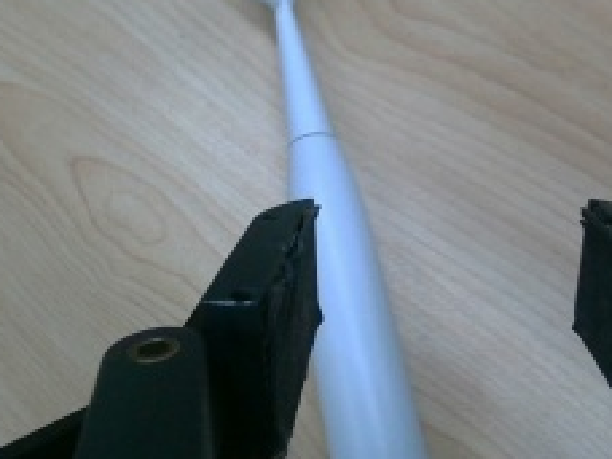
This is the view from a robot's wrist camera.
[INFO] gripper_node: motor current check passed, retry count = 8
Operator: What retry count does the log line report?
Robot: The log line reports a retry count of 8.
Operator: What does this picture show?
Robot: A pale, toothbrush-like object lies on a wood-grain surface, with black gripper jaws on either side of the handle.
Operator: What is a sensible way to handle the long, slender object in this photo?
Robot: Hold it gently around its thicker handle rather than its thin neck.
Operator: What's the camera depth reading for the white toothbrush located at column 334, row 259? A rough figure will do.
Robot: About 7 inches.
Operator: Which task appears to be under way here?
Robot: Picking up a toothbrush
